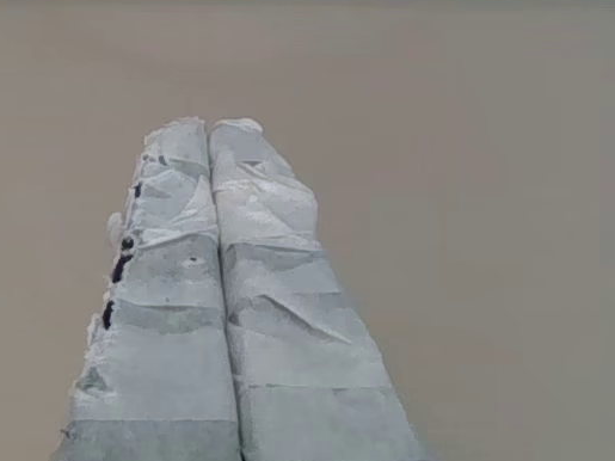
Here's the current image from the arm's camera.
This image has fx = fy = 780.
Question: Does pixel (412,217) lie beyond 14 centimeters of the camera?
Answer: Yes.

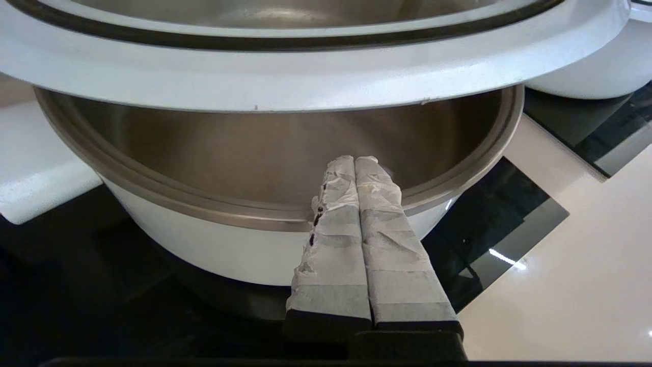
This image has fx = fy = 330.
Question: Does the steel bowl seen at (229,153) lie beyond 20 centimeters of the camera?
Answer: Yes.

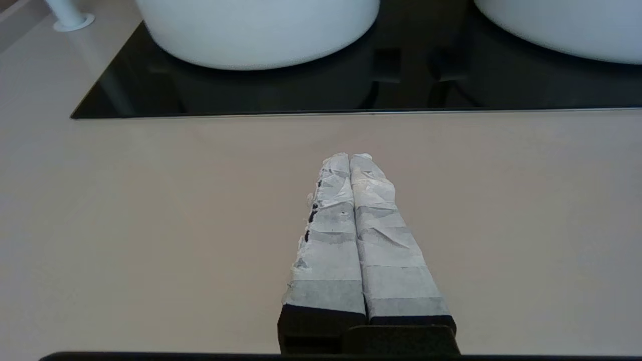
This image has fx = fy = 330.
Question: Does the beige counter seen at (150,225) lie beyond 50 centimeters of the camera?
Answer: No.

